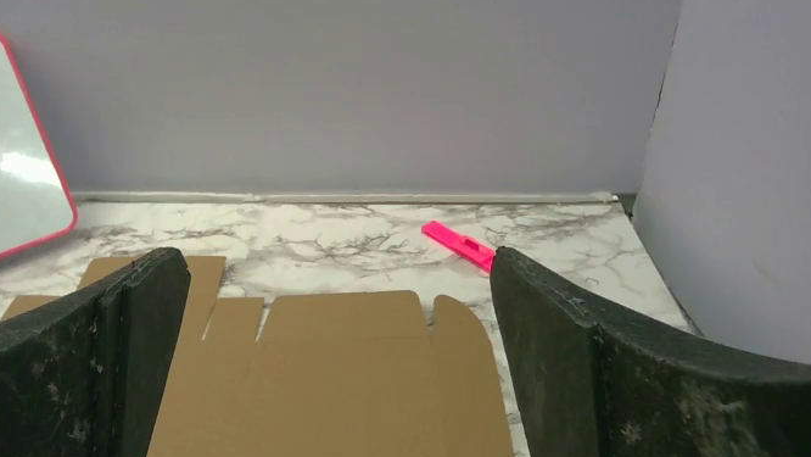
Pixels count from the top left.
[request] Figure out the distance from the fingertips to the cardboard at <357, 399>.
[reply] 37.6 cm.
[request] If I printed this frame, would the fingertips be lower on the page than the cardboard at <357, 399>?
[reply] No.
